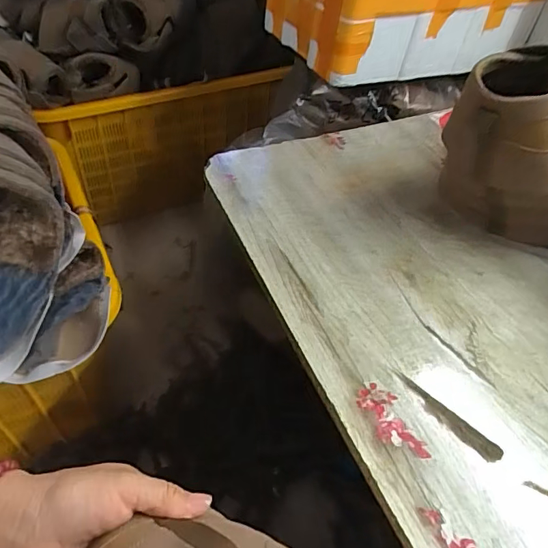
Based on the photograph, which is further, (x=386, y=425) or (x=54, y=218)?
(x=54, y=218)

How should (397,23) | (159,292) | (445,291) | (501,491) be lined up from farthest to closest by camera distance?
(159,292), (397,23), (445,291), (501,491)

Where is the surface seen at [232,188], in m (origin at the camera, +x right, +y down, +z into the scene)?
(-0.053, -0.109, 0.586)

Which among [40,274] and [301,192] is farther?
[301,192]

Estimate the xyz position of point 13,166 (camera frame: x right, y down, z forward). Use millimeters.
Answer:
(-302, -125, 524)

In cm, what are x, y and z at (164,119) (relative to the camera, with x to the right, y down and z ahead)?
(-28.1, -39.6, 116.1)

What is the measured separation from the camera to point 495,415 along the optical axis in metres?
0.41

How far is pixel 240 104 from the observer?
4.029 feet

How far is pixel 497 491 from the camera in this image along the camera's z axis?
369 millimetres

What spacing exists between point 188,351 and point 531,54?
0.86 m

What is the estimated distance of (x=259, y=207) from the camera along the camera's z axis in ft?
1.86

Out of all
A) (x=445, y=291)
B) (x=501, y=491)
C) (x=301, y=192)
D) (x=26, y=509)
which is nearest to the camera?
(x=26, y=509)

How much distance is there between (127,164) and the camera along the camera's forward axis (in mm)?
1226

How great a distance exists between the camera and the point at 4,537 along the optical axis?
277 millimetres

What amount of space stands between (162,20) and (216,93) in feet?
0.69

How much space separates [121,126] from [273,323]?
2.008ft

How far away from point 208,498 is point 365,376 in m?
0.18

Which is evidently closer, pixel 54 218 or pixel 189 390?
pixel 54 218

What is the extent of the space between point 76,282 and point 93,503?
15.43 inches

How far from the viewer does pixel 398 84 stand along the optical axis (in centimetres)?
79.7

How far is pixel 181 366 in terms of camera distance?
3.483 ft

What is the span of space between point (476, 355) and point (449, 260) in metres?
0.13

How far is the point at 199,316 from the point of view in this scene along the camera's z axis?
3.690 ft
